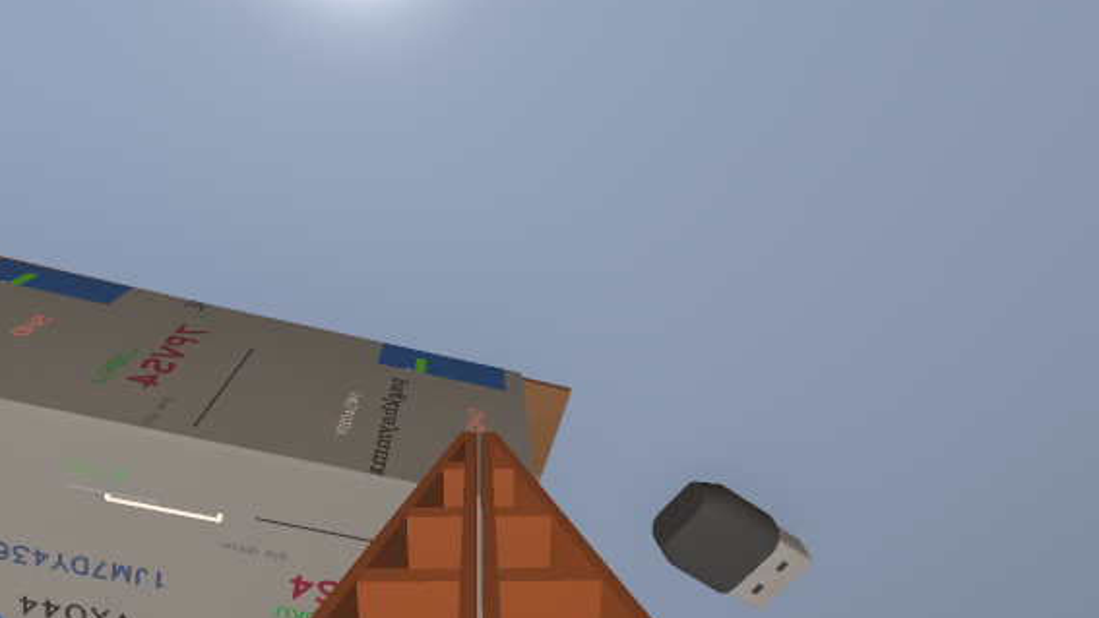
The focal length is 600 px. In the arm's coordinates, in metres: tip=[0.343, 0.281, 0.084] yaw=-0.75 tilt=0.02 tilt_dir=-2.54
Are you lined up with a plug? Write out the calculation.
Plug: at (729, 543)
Where the gripper would land: (478, 326)
Gap right in the image ≈ 0.060 m
Gap up in the image ≈ -0.051 m
Image right, in the arm's axes = (cos(yaw), sin(yaw)) = (cos(-0.75), sin(-0.75)) = (0.732, -0.682)
Image up, in the arm's axes = (-sin(yaw), cos(yaw)) = (0.682, 0.732)
Move = gap right × image right + gap up × image up = 0.060 × (0.732, -0.682) + (-0.051) × (0.682, 0.732) = (0.009, -0.078) m
New position = tip + move = (0.343, 0.281) + (0.009, -0.078) = (0.352, 0.203) m
Length of the move = √(0.009² + (-0.078)²) = 0.079 m
Lined up (within 0.02 m)? 0.079 ≥ 0.02, so no
